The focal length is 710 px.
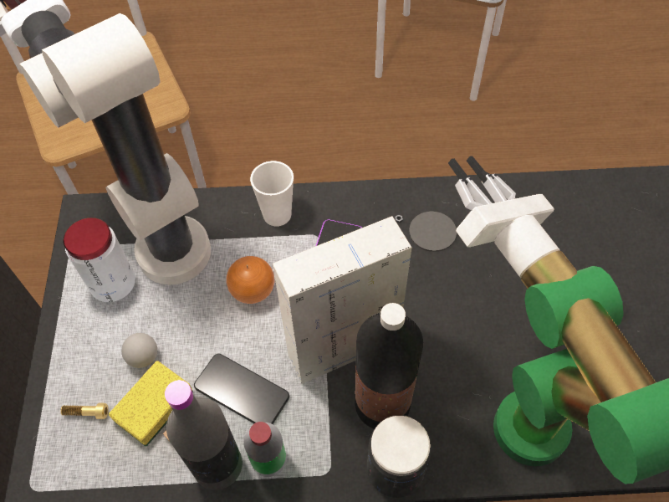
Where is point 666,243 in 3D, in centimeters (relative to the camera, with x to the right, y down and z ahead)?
(59.8, -1.3, 128.8)

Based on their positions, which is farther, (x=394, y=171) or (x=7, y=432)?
(x=394, y=171)

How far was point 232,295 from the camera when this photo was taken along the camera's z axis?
1244mm

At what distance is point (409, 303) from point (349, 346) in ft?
0.55

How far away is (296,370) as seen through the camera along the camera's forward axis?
115.0 centimetres

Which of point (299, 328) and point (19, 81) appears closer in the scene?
point (299, 328)

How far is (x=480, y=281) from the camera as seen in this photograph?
1253mm

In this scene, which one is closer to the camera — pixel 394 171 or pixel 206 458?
pixel 206 458

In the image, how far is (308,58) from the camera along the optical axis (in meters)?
2.86

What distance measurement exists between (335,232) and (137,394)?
0.44 metres

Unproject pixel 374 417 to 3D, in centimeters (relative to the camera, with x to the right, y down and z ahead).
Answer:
(6.0, 25.1, 107.3)

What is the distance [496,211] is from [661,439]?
1.204 feet

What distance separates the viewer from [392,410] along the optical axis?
1039 millimetres

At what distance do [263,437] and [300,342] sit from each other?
141 millimetres

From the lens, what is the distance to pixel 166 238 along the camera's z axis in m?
1.18

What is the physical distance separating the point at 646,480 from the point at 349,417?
0.45 metres

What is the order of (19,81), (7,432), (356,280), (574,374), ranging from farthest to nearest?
(19,81) → (7,432) → (356,280) → (574,374)

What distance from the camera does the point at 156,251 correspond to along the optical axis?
1217 mm

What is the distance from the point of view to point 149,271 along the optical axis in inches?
48.63

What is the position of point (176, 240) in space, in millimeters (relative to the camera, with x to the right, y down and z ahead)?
(-266, -18, 1198)

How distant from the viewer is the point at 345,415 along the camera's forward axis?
1.13m

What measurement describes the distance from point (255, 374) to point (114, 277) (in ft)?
0.93

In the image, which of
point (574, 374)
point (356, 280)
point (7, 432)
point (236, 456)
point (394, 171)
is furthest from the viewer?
point (394, 171)
